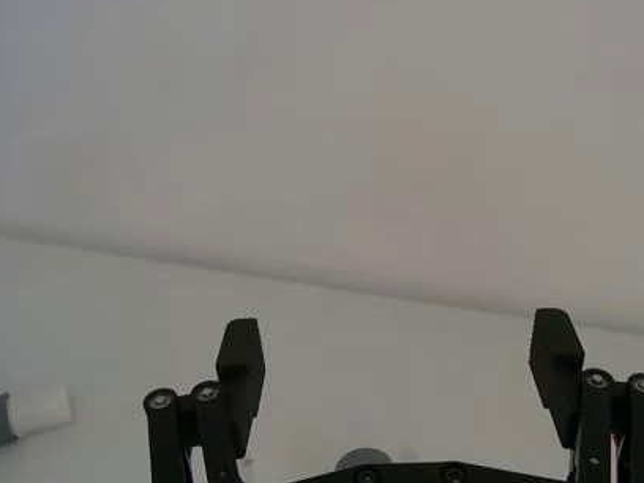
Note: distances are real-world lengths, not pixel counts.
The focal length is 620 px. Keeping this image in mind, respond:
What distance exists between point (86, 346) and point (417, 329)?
0.660 feet

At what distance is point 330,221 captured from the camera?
40.4 cm

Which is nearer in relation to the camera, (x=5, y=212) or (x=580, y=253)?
(x=580, y=253)

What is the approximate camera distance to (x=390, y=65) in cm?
34.3

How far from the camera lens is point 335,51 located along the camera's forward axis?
0.349m

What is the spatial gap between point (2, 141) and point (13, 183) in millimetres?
33

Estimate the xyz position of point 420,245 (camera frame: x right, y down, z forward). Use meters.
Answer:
(0.062, 0.003, 0.388)

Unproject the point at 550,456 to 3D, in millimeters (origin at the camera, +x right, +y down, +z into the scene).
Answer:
(114, 108, 298)

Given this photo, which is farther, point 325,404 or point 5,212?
point 5,212

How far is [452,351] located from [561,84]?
0.533 feet

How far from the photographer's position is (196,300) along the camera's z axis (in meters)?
0.417

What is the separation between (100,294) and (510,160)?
279 mm

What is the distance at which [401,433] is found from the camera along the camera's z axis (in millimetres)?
315

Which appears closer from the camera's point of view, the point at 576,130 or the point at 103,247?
the point at 576,130

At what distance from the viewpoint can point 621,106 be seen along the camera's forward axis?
1.014 feet

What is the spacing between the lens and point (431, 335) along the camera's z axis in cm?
37.9

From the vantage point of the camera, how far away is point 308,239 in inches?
16.36

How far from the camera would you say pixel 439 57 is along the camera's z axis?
0.331m

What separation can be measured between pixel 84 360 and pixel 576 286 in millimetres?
299

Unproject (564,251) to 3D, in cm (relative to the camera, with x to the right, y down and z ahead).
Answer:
(14.5, 0.6, 36.1)

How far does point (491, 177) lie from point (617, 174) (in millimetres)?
68
